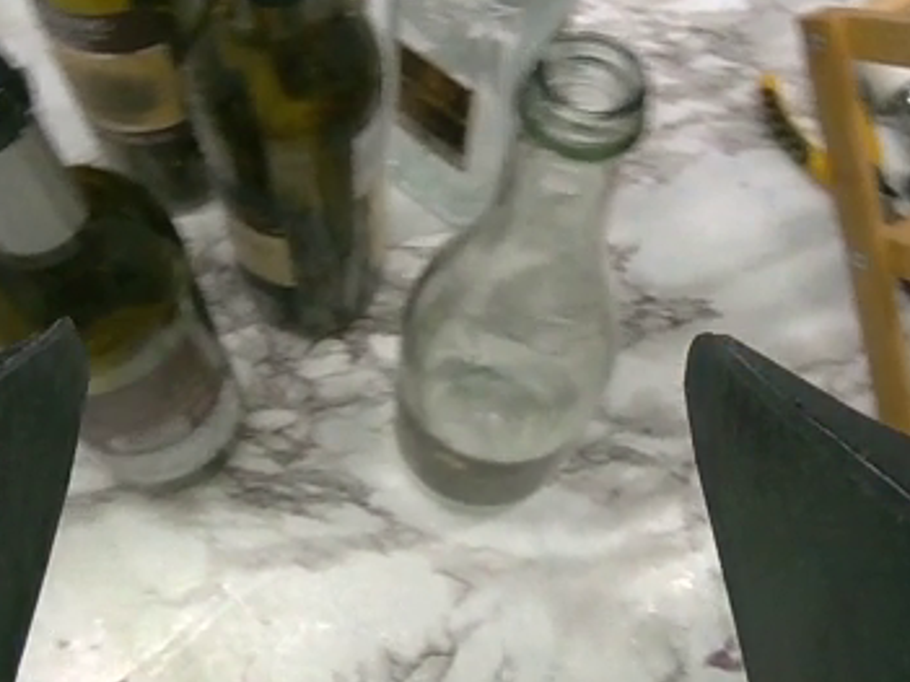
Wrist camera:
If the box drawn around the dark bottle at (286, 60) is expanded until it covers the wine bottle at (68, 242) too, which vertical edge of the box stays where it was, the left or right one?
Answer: Right
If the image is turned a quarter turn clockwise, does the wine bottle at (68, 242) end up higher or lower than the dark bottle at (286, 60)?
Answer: Higher
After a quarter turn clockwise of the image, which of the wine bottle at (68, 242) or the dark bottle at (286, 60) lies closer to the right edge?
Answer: The dark bottle
